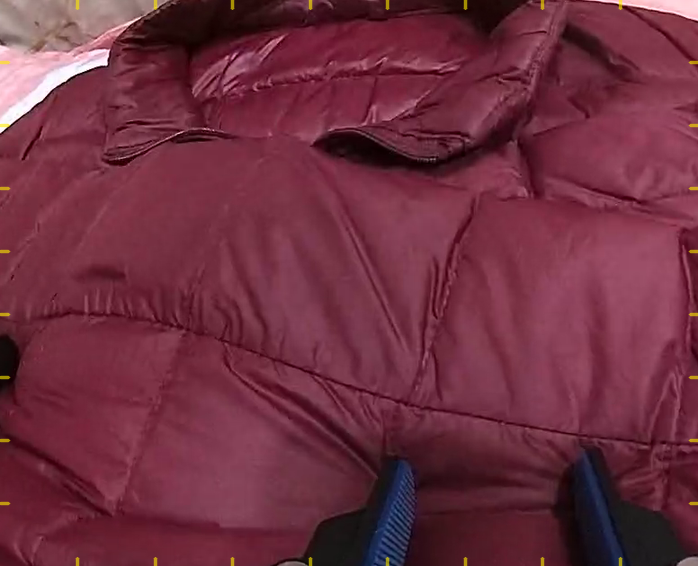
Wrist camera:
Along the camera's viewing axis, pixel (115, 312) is 15 centimetres out.
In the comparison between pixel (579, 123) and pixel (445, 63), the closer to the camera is pixel (579, 123).
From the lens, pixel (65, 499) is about 12 centimetres away.
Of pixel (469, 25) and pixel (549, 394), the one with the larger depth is pixel (469, 25).
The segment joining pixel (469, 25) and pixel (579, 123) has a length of 11 centimetres.
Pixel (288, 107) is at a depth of 24 centimetres.
